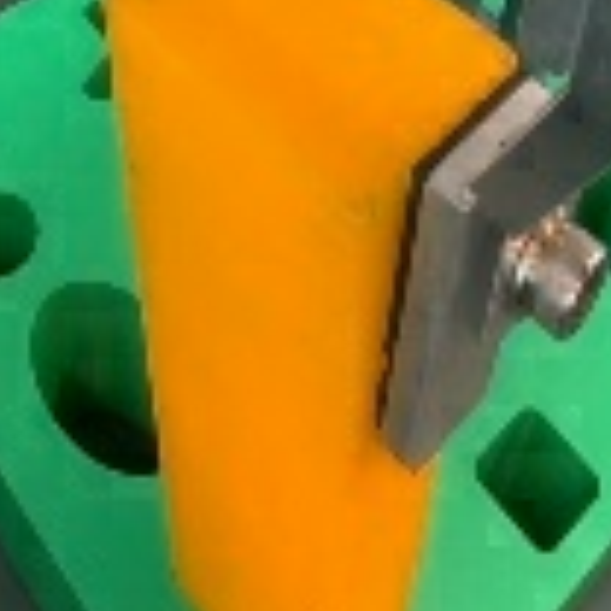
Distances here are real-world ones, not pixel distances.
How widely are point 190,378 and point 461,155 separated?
6.6cm

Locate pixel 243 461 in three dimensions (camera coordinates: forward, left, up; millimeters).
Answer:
(158, 11, -20)

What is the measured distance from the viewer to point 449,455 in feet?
0.827

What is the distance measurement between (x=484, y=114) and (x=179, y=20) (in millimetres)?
40

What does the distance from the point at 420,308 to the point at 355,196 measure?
0.050 ft

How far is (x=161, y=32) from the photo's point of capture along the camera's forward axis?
12.3 centimetres

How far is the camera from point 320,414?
0.134 meters

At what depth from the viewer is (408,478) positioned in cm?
15.7

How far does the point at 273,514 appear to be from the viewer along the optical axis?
0.159 metres

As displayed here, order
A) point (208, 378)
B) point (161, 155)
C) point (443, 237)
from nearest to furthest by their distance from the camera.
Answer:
point (443, 237), point (161, 155), point (208, 378)

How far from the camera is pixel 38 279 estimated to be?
0.264 m

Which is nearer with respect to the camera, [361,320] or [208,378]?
[361,320]

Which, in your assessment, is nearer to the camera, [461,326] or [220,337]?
[461,326]

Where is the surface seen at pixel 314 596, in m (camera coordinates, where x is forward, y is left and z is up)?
(0.161, -0.002, -0.039)

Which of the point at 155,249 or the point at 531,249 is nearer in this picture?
the point at 531,249

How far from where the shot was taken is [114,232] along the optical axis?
276mm

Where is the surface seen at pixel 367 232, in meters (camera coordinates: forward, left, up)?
(0.110, -0.007, 0.006)

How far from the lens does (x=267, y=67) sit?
119 mm

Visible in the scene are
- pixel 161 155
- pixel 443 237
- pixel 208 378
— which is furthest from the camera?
pixel 208 378

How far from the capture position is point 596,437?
0.261m

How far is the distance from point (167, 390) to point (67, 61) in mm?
166

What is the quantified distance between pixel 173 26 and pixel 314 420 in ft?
0.150
